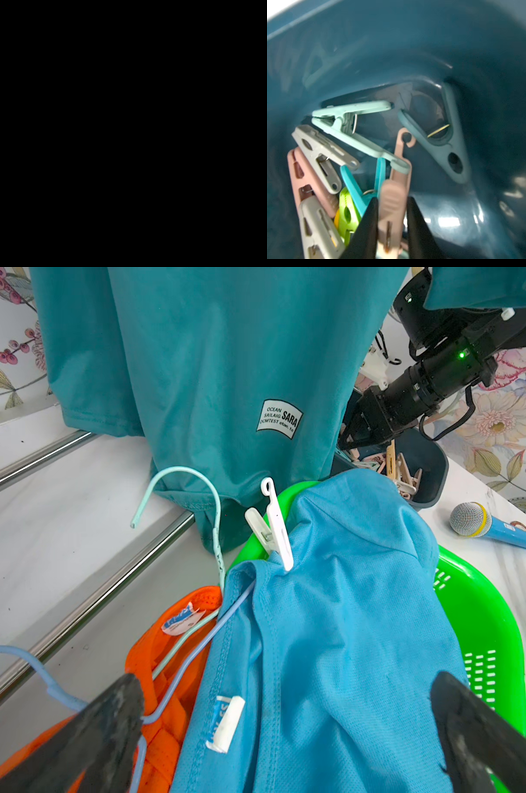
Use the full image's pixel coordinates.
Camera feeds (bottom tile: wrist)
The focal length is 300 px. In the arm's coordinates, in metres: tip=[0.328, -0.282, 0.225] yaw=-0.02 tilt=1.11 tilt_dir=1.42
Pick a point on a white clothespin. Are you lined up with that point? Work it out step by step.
White clothespin: pixel (275, 526)
Where the gripper would land, going straight down: (243, 716)
Gap right in the image ≈ 0.013 m
Gap up in the image ≈ 0.120 m
Image right, in the arm's axes = (cos(yaw), sin(yaw)) = (cos(-0.02), sin(-0.02)) = (1.000, -0.020)
Image up, in the arm's axes = (-sin(yaw), cos(yaw)) = (0.020, 1.000)
Move = gap right × image right + gap up × image up = 0.013 × (1.000, -0.020) + 0.120 × (0.020, 1.000) = (0.015, 0.120) m
New position = tip + move = (0.328, -0.282) + (0.015, 0.120) = (0.343, -0.162) m
Length of the move = √(0.015² + 0.120²) = 0.121 m
Lined up (within 0.02 m)? 0.121 ≥ 0.02, so no
